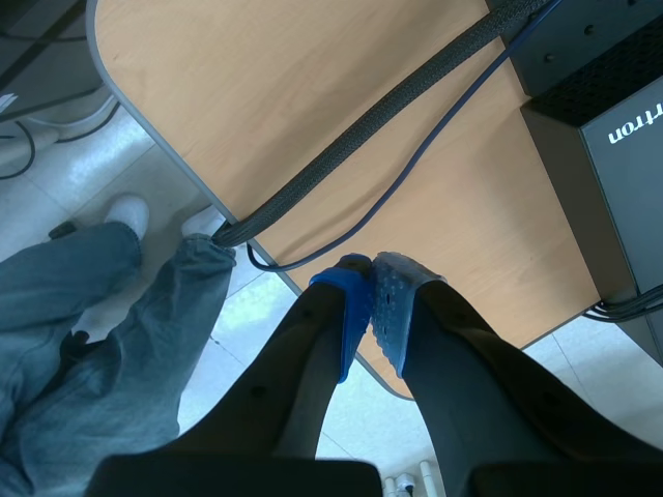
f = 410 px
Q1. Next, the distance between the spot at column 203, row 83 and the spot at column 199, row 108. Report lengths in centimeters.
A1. 1.7

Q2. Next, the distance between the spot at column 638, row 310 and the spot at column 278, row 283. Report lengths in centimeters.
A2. 98.0

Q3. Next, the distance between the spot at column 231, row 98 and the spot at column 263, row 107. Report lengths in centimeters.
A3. 2.3

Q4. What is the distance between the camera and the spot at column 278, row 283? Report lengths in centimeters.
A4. 120.3

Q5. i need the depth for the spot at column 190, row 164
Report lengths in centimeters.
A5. 30.6

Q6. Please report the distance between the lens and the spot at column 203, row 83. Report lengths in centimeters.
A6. 28.0

